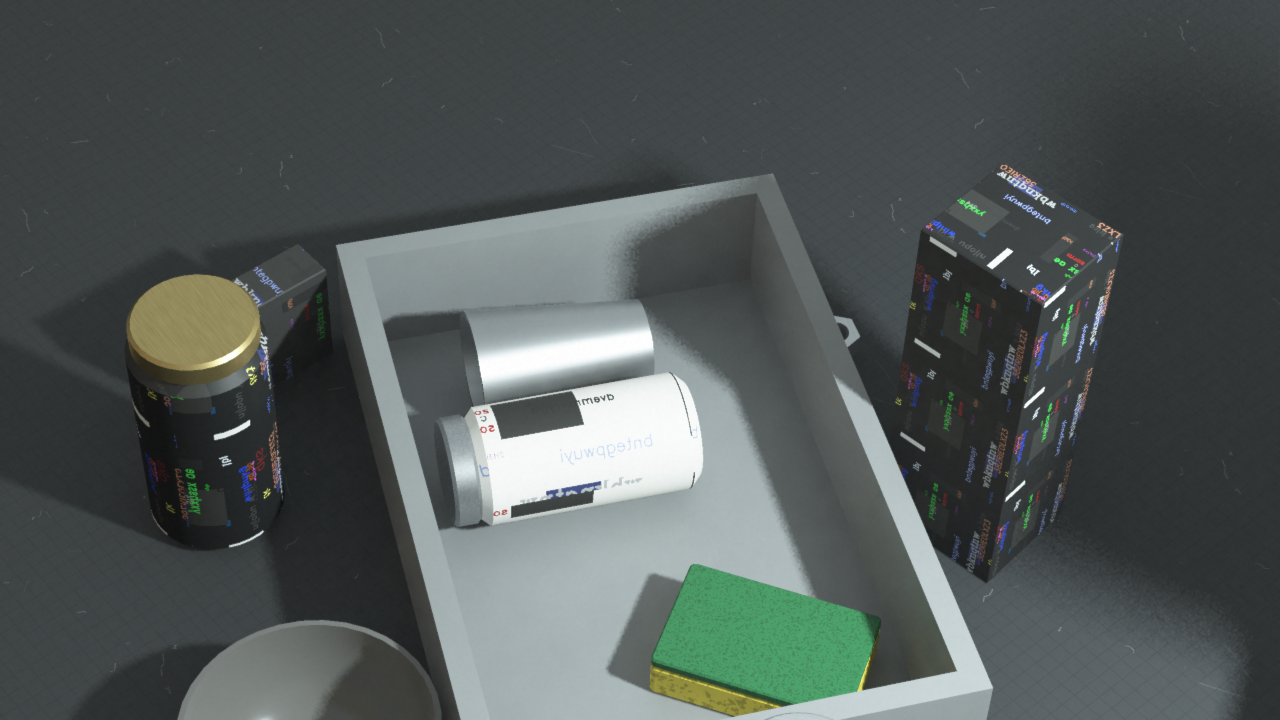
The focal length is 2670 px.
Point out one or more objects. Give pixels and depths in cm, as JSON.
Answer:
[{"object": "box", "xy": [999, 364], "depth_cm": 135.0}, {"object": "jar", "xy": [205, 411], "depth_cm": 137.6}]

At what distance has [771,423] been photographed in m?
1.535

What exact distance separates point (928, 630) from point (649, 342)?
248 millimetres

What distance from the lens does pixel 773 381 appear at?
1.557 metres

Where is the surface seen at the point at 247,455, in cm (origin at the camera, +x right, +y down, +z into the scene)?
(-20.8, 5.1, 141.5)

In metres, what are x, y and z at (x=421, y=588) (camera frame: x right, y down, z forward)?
(-0.113, 0.118, 1.382)

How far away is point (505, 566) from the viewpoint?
146.0 cm

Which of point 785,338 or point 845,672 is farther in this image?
point 785,338

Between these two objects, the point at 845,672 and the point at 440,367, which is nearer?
the point at 845,672

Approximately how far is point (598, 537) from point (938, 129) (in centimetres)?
40.3

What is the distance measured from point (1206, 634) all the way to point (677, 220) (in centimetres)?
38.3

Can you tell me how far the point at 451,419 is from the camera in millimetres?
1451

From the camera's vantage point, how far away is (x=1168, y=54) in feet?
5.802

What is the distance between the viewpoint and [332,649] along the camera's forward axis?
1.376 m

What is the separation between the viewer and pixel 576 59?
174.9cm

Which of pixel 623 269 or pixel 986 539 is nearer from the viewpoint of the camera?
pixel 986 539

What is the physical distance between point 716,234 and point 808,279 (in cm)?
8.6

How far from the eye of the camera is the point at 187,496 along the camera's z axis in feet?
4.681
